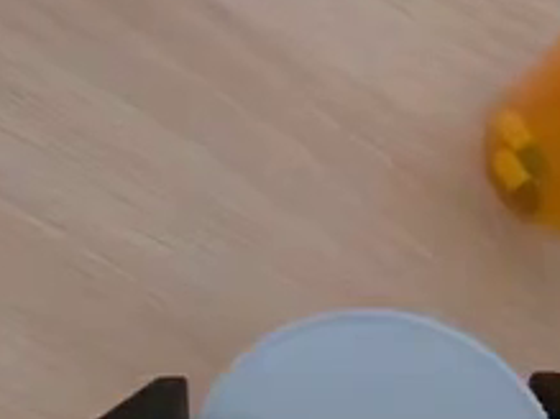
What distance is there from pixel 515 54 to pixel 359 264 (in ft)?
0.192

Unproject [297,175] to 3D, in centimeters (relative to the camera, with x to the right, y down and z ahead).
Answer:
(0.4, -0.7, 17.9)

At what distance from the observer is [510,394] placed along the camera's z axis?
0.298 ft

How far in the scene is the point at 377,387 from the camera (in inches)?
3.62

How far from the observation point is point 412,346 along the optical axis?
0.304 ft

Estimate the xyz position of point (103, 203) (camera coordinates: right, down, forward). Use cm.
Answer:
(-3.8, -0.1, 17.7)

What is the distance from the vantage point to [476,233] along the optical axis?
0.180 m

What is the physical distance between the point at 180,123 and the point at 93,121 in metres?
0.019

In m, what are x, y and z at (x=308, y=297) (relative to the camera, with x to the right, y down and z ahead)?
(0.006, 0.019, 0.176)

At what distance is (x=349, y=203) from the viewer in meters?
0.179

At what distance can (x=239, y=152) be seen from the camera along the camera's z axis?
0.180 meters

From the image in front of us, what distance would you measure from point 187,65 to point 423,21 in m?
0.053

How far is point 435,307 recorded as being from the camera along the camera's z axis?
0.581ft

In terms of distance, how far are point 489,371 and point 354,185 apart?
9.2 centimetres

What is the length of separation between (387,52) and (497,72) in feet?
0.082

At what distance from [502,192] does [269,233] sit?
0.167 feet

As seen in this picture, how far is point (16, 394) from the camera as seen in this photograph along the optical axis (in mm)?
170

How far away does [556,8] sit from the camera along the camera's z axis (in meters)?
0.188
